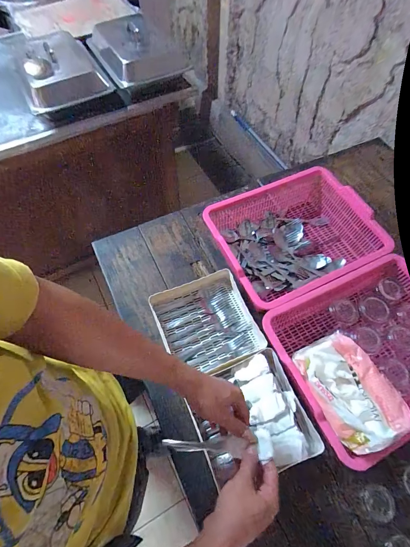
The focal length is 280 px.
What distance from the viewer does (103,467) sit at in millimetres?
331

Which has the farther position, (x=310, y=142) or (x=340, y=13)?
(x=310, y=142)

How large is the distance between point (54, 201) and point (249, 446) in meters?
1.000

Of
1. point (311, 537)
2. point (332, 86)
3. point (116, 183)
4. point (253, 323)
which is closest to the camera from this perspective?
point (311, 537)

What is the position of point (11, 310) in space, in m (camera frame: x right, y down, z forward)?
(-0.200, 0.039, 0.292)

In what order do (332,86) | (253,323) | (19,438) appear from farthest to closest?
(332,86) > (253,323) > (19,438)

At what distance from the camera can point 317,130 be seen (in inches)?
55.63

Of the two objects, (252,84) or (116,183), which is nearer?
(116,183)

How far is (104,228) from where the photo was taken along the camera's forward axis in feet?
3.777

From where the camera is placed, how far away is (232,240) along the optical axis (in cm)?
79.1

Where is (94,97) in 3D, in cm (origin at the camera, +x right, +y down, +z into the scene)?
(-34.2, -54.8, 88.1)

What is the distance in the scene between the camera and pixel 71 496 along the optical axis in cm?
27.3

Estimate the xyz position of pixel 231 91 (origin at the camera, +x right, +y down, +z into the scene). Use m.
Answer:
(0.177, -1.222, 1.905)

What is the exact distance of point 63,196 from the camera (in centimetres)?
102.9

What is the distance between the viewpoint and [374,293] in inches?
26.27

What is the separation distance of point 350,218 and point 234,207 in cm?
32.6

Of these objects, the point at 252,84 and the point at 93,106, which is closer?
the point at 93,106

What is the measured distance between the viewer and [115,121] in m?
0.952

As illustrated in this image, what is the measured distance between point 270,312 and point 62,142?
0.837 m

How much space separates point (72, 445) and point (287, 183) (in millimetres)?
767

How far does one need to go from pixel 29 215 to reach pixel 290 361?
1007 millimetres

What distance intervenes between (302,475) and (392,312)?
1.301 feet

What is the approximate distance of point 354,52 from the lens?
1083 mm
